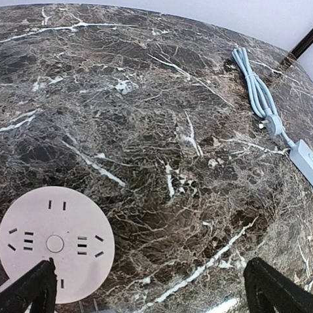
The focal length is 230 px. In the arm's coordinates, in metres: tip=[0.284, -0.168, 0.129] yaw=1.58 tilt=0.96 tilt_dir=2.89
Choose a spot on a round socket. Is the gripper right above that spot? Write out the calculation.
Round socket: pixel (56, 244)
Spot straight below the gripper: (109, 271)
Gap right in the image ≈ -0.050 m
Gap up in the image ≈ 0.019 m
Image right, in the arm's axes = (cos(yaw), sin(yaw)) = (cos(1.58), sin(1.58)) = (-0.009, 1.000)
Image up, in the arm's axes = (-sin(yaw), cos(yaw)) = (-1.000, -0.009)
Move = gap right · image right + gap up · image up = -0.050 · (-0.009, 1.000) + 0.019 · (-1.000, -0.009) = (-0.019, -0.050) m
New position = tip + move = (0.284, -0.168) + (-0.019, -0.050) = (0.265, -0.218) m
Distance to move = √((-0.019)² + (-0.050)²) = 0.053 m
Lined up (within 0.02 m)? 0.053 ≥ 0.02, so no
